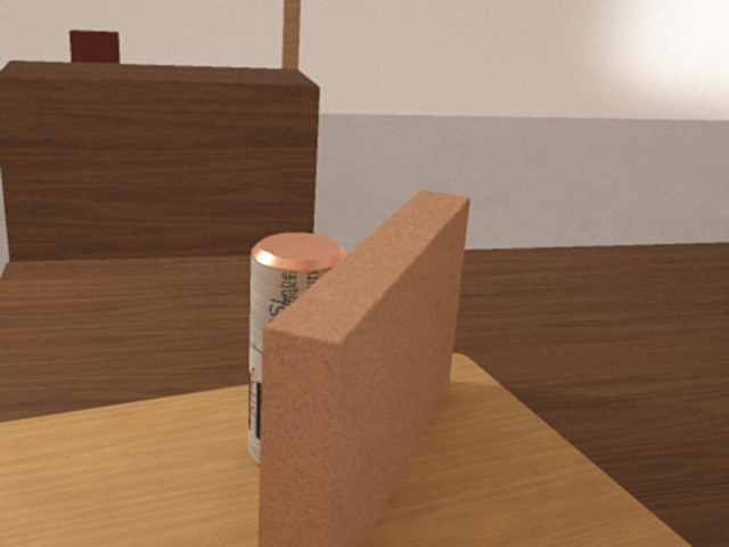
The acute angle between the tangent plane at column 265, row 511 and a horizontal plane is 90 deg.
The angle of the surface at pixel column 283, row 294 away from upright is 0 deg.
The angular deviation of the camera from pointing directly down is 69 deg.
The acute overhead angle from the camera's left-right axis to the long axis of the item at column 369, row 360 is 71 deg.
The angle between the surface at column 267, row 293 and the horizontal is 90 deg.
